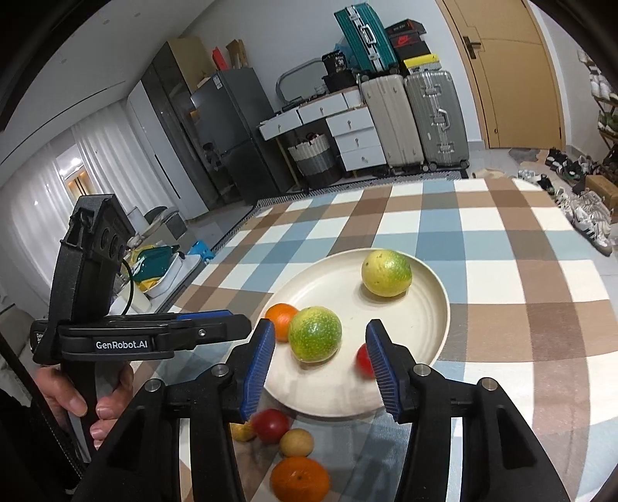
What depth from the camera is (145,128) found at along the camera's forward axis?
88.60 inches

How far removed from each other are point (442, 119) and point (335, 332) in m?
1.673

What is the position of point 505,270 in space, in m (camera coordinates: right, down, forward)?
(0.208, 0.003, 0.207)

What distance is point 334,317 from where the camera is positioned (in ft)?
0.651

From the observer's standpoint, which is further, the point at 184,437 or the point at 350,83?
the point at 350,83

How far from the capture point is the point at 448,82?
1.009 metres

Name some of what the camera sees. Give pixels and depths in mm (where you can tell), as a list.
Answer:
- cream plate (420, 309): 215 mm
- green-yellow fruit (315, 339): 189 mm
- orange (299, 479)
- yellow fruit (386, 272): 219 mm
- small tan fruit (295, 441): 140 mm
- small red tomato (363, 361)

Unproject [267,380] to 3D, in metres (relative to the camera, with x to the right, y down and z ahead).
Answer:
(-0.048, 0.102, 0.195)

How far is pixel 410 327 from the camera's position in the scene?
0.208 metres

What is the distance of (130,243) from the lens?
119.0cm

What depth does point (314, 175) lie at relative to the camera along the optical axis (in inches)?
77.03

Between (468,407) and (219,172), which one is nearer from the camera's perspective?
(468,407)

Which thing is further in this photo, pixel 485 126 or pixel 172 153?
pixel 172 153

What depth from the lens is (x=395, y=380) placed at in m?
0.076

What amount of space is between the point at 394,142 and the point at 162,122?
283.0cm

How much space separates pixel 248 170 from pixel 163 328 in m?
2.367

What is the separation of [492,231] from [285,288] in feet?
0.948

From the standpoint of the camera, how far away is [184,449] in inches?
6.68
